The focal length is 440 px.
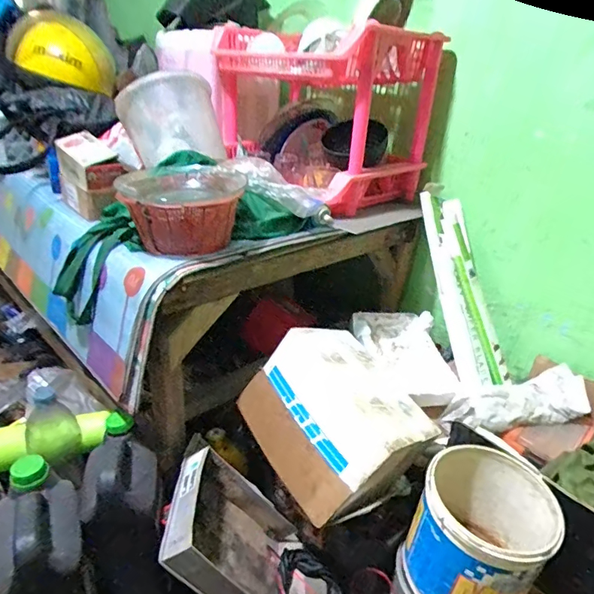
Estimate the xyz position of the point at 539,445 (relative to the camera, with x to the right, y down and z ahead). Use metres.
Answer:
(0.470, 0.288, 0.861)

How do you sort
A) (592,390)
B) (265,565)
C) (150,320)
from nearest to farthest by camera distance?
(150,320)
(265,565)
(592,390)

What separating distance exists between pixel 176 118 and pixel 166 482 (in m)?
0.788

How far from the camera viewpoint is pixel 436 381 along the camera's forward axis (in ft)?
3.345

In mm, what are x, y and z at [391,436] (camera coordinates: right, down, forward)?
(141, 209, 665)

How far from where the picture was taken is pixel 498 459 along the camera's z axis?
0.724 meters

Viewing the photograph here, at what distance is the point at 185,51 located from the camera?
3.466ft

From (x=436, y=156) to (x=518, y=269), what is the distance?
322 millimetres

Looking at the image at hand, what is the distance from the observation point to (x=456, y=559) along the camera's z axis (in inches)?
23.92

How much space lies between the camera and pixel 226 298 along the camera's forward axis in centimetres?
77.1

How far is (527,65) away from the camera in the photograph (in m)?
0.880

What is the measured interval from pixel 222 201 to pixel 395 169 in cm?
46.5

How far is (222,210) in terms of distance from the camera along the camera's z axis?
70.3 centimetres

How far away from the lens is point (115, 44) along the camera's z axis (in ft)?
5.052

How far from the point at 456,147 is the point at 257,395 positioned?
712mm

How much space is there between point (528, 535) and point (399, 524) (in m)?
0.218

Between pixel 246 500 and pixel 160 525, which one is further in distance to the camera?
pixel 246 500

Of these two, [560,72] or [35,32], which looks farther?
[35,32]

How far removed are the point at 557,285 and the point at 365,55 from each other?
0.612 m

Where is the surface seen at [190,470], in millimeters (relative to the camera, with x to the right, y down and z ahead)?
(-183, 297, 763)

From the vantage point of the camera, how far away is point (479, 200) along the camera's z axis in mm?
1014

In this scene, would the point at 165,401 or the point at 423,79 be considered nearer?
the point at 165,401

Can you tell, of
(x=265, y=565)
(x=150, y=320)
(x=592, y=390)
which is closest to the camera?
(x=150, y=320)
